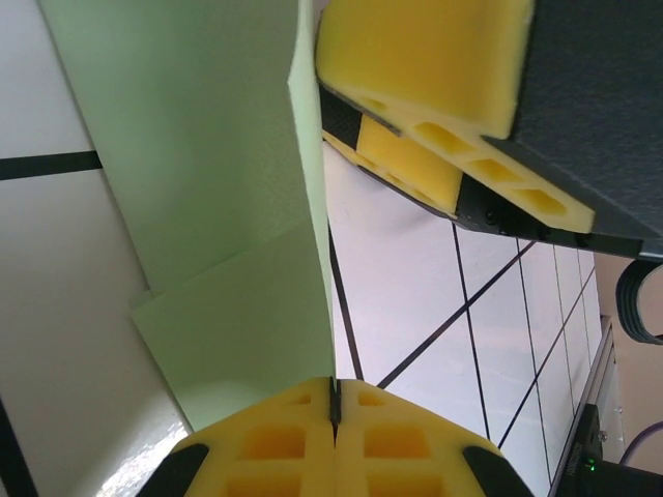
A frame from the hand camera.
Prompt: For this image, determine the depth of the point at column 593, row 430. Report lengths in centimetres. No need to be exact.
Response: 43 cm, roughly.

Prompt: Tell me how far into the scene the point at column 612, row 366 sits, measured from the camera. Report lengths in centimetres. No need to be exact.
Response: 60 cm, roughly.

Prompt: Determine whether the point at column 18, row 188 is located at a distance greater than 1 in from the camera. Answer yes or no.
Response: yes

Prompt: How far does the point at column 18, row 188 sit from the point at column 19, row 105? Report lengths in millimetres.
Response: Just about 17 mm.

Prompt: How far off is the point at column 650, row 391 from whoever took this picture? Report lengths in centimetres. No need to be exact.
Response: It's 60 cm away.

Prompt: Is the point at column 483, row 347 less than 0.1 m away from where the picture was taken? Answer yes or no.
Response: no

